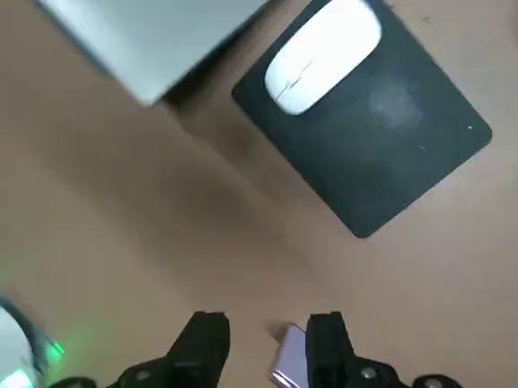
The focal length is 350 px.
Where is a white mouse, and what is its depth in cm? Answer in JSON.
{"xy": [342, 33], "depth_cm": 30.0}
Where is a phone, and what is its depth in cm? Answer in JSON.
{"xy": [288, 374], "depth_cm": 33.7}
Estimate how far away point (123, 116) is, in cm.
38.3
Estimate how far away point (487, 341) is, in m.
0.38
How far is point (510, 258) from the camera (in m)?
0.35
